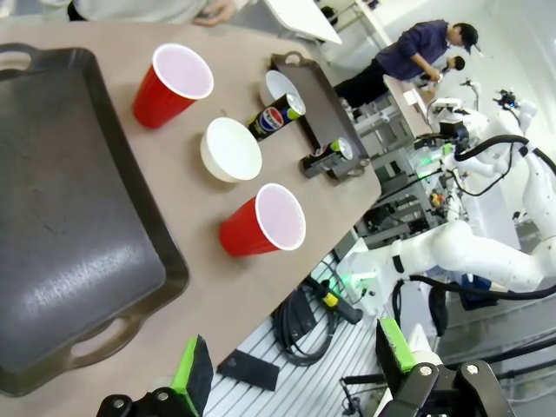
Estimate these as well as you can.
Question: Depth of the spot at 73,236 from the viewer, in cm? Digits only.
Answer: 31.6

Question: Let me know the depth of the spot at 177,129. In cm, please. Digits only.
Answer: 51.1

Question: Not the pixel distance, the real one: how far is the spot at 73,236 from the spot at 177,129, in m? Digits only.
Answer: 0.269

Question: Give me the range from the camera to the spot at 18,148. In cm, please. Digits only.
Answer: 28.0

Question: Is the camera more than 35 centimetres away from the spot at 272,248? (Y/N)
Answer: Y

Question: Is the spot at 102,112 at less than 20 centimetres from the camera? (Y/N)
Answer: N

